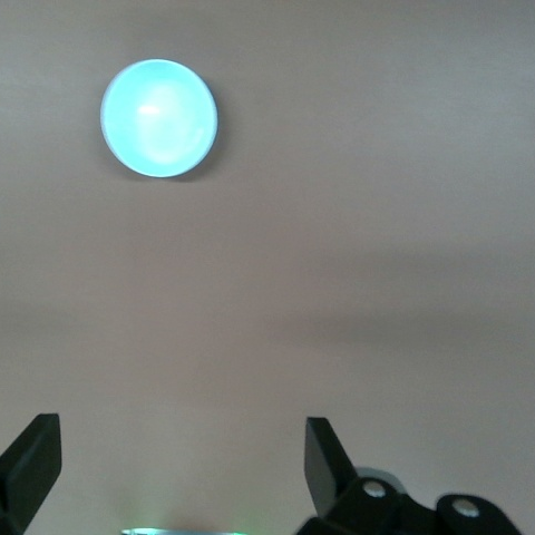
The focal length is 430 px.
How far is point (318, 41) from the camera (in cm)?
47.4
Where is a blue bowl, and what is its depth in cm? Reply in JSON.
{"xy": [159, 114], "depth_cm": 48.2}
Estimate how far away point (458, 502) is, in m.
0.10
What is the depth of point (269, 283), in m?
0.55
